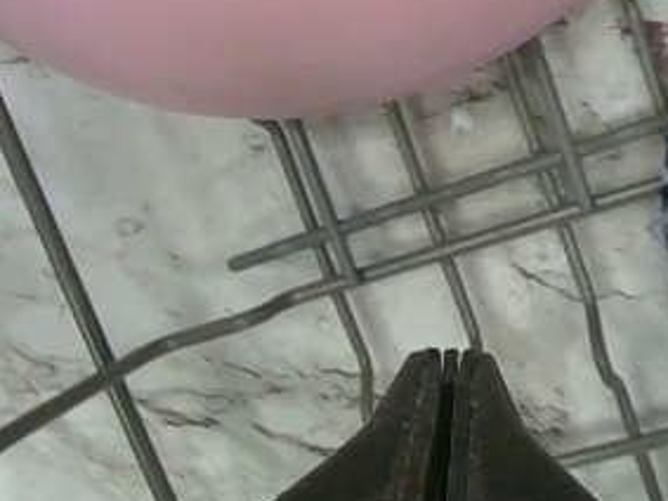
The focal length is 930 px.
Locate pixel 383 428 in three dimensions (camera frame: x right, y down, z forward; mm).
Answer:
(6, 21, 111)

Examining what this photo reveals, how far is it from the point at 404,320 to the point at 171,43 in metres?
0.095

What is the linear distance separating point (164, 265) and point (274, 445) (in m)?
0.057

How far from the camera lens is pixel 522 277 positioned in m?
0.221

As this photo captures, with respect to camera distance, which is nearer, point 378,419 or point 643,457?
point 378,419

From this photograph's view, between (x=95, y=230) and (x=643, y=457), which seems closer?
(x=643, y=457)

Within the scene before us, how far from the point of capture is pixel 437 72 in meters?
0.173

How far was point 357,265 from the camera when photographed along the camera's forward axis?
0.237 meters

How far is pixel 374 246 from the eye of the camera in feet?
0.769

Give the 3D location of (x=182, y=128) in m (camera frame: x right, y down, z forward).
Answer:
(-0.037, -0.031, 0.244)

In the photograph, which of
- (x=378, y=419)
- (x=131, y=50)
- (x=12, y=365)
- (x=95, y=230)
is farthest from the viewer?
(x=12, y=365)

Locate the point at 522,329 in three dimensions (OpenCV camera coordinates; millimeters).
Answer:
(47, 20, 225)

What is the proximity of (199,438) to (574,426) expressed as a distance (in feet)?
0.345

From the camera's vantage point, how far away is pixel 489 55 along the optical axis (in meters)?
0.172

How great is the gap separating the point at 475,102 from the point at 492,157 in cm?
1.3

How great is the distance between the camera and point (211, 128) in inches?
9.51

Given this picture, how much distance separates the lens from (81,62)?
186 millimetres

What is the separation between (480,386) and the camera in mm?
126

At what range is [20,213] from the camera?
269 mm

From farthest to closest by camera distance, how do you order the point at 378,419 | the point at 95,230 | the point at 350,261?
1. the point at 95,230
2. the point at 350,261
3. the point at 378,419

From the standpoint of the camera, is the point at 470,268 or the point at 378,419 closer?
the point at 378,419

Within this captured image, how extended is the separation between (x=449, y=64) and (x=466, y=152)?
0.162 feet

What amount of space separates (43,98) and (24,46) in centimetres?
6.7
